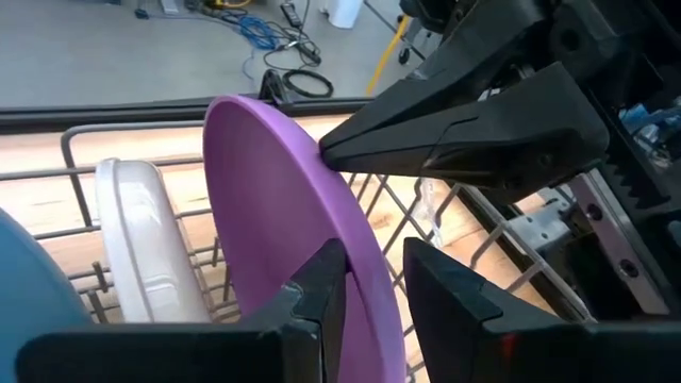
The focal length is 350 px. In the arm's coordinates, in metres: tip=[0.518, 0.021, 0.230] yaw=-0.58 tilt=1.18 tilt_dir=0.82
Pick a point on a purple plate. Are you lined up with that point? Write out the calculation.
Purple plate: at (284, 205)
Where the gripper would land if lowered straight down: (375, 254)
Error right in the picture ≈ -0.023 m
Error up in the picture ≈ 0.064 m
Picture right, in the arm's axes = (cos(yaw), sin(yaw)) = (cos(-0.58), sin(-0.58)) = (0.836, -0.548)
Picture up, in the arm's axes = (-sin(yaw), cos(yaw)) = (0.548, 0.836)
Move = error right × picture right + error up × picture up = -0.023 × (0.836, -0.548) + 0.064 × (0.548, 0.836) = (0.016, 0.066) m
New position = tip + move = (0.518, 0.021) + (0.016, 0.066) = (0.534, 0.087) m
Length of the move = √(0.016² + 0.066²) = 0.068 m
Lined up (within 0.02 m)? 0.068 ≥ 0.02, so no
